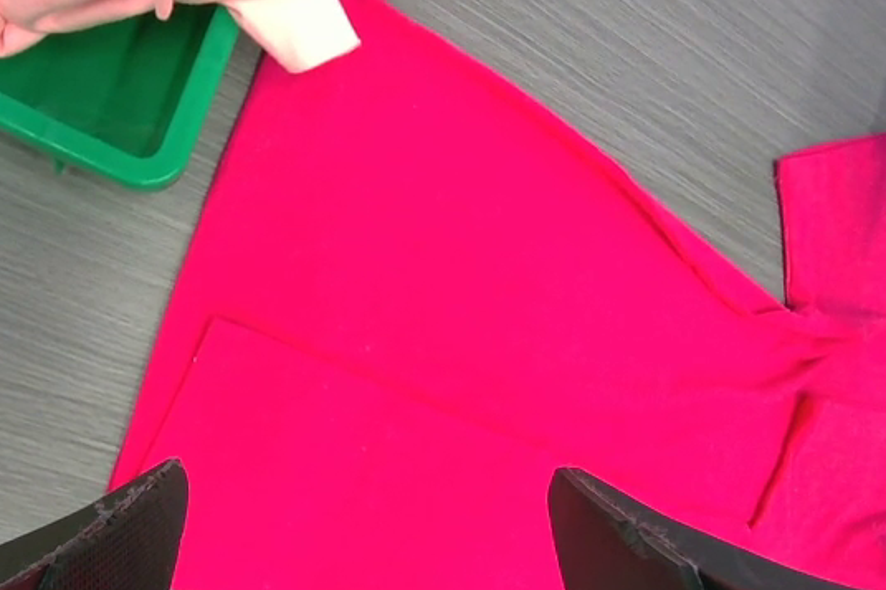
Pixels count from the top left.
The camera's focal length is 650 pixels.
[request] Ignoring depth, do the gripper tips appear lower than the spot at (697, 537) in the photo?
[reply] no
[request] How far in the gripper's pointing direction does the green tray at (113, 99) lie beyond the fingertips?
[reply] 21.9 cm
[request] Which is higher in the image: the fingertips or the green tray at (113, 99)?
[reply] the green tray at (113, 99)
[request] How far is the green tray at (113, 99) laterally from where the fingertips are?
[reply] left by 12.4 cm
